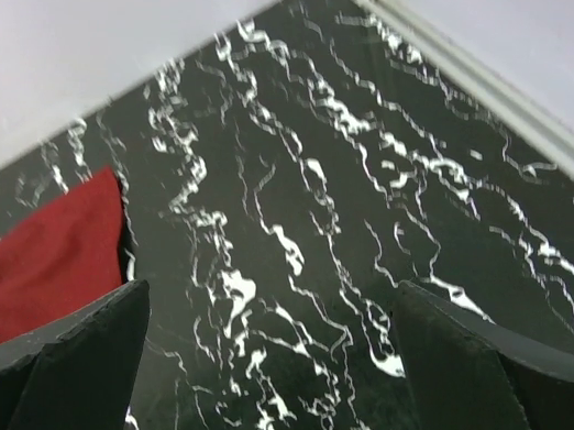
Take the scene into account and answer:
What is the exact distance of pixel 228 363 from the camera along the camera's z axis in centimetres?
32.1

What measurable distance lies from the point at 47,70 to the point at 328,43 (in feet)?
1.094

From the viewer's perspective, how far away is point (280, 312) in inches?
13.02

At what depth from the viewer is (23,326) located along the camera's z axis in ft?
1.280

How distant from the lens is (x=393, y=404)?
0.274 metres

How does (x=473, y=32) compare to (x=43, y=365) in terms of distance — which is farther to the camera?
(x=473, y=32)

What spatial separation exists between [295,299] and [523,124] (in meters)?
0.233

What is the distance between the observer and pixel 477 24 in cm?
41.4

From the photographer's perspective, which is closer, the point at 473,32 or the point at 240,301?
the point at 240,301

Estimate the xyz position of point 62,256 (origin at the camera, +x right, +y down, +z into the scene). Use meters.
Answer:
(-0.231, 0.043, 0.430)

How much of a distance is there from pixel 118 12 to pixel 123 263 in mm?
298

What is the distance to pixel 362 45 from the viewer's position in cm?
47.0

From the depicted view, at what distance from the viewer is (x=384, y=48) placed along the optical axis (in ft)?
1.498

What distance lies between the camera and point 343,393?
286 mm

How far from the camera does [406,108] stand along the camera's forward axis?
404mm

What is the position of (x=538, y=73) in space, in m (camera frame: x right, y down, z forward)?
(0.210, -0.118, 0.370)

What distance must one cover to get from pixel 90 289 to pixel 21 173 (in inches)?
9.76

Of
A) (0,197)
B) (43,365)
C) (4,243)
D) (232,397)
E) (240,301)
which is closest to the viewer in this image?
(43,365)

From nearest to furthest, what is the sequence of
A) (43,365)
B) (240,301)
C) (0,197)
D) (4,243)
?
1. (43,365)
2. (240,301)
3. (4,243)
4. (0,197)

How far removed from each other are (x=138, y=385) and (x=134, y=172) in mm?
236

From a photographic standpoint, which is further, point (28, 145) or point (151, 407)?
point (28, 145)

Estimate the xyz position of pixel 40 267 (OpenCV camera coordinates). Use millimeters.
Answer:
(-254, 54, 429)

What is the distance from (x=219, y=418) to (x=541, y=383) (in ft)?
0.908
